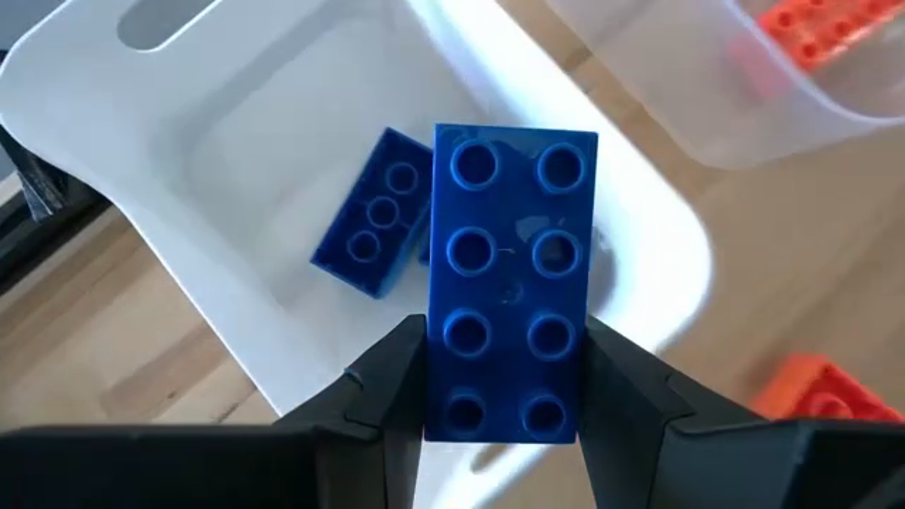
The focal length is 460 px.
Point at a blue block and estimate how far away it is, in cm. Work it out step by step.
Location: (378, 225)
Endpoints: (346, 281), (423, 146)
Apparent span = √((423 − 346)² + (281 − 146)²) = 155 px
Actual span ≈ 6.3 cm
Distance = focal length × actual span / apparent span = 460 × 6.3 / 155 = 18.7 cm
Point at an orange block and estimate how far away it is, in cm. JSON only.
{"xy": [812, 390], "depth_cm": 18.0}
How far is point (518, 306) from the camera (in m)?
0.090
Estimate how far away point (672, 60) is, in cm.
21.4
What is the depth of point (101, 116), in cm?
16.5
